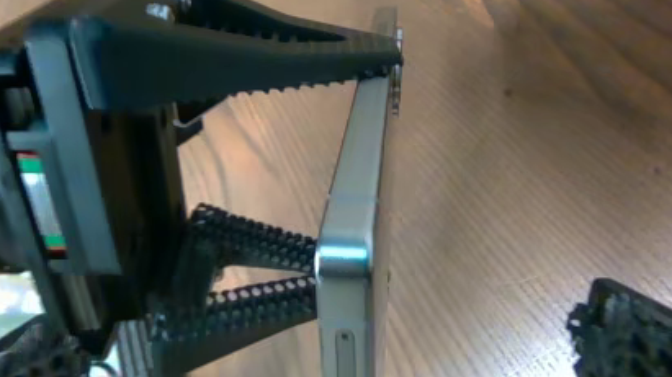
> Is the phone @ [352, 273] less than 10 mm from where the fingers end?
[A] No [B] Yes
A
